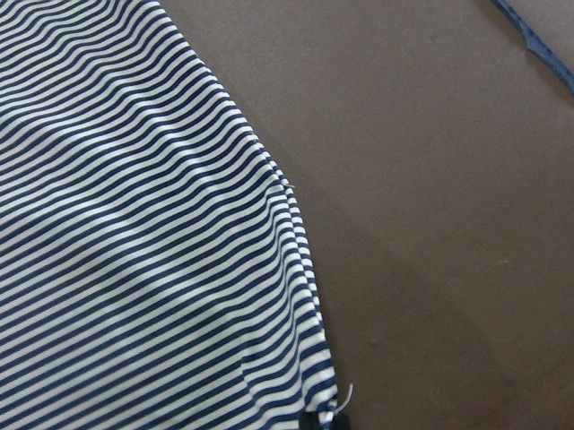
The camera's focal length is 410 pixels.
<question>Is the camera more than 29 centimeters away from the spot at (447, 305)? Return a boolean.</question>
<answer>False</answer>
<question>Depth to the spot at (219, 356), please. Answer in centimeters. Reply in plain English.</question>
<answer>The camera is separated from the spot at (219, 356) by 19.4 centimeters.</answer>
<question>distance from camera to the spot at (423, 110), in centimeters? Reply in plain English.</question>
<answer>From the lens, the spot at (423, 110) is about 22.5 centimeters away.</answer>
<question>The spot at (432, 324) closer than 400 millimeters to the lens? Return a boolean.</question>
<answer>True</answer>
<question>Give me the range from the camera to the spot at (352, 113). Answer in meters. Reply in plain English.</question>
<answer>The camera sees the spot at (352, 113) at a depth of 0.227 meters.</answer>
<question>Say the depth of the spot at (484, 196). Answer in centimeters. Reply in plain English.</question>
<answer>Looking through the camera, the spot at (484, 196) is about 21.2 centimeters away.</answer>
